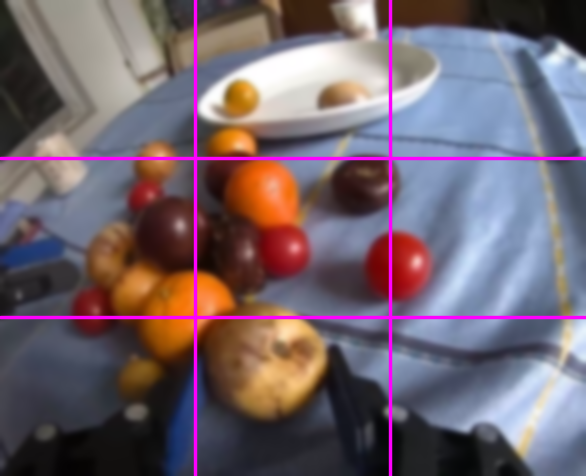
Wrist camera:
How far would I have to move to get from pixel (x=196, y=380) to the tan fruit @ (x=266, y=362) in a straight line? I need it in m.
0.025 metres.
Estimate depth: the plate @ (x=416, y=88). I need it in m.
0.216 metres.
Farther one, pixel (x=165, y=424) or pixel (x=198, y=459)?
Pixel (x=198, y=459).
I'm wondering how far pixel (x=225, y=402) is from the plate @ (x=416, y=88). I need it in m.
0.242 metres.
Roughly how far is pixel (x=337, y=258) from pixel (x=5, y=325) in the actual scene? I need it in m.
0.316 metres.
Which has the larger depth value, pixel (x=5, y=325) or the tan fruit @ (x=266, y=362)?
Pixel (x=5, y=325).
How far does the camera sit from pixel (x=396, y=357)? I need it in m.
0.121 metres.
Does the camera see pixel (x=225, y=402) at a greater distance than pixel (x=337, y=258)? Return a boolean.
False
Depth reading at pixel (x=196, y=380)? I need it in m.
0.096 metres.
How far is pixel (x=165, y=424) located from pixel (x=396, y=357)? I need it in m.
0.094 metres.
